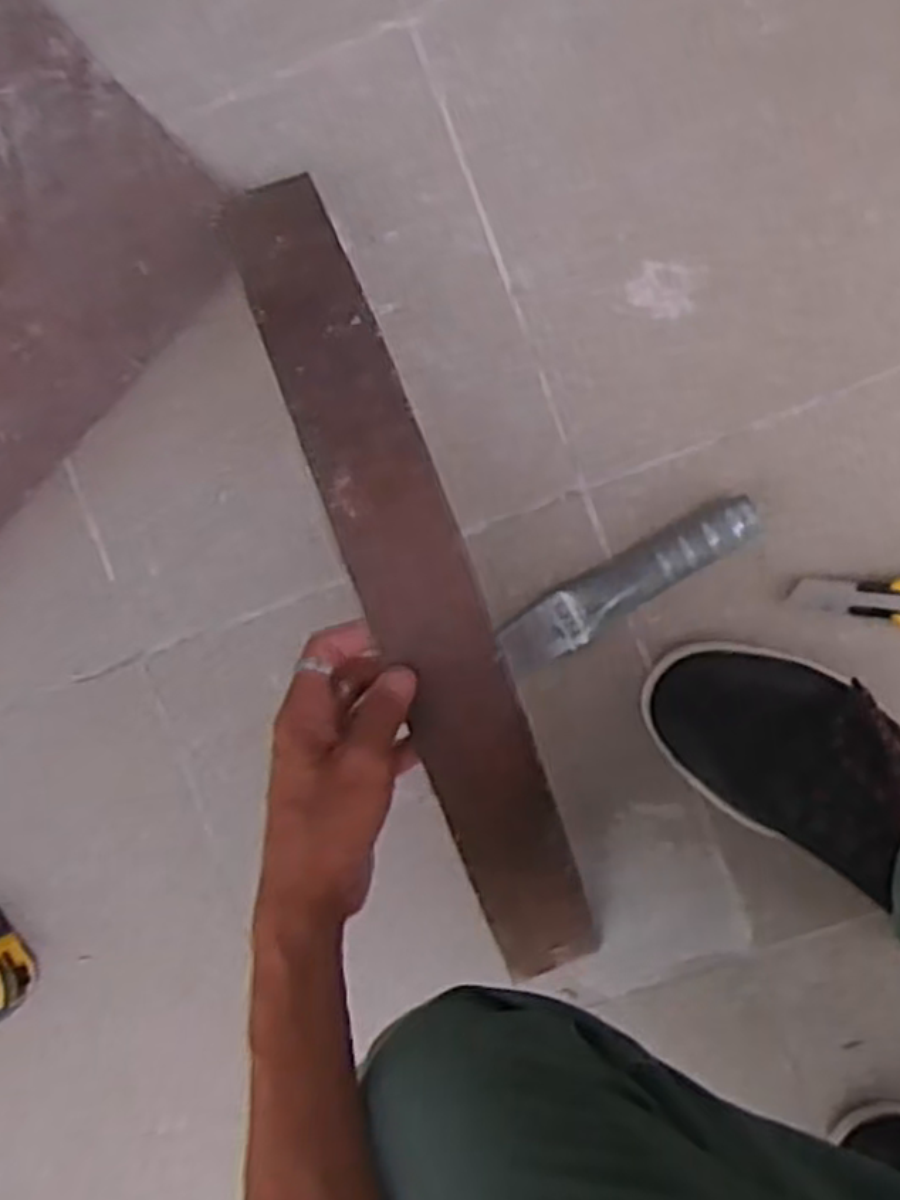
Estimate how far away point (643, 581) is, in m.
0.592
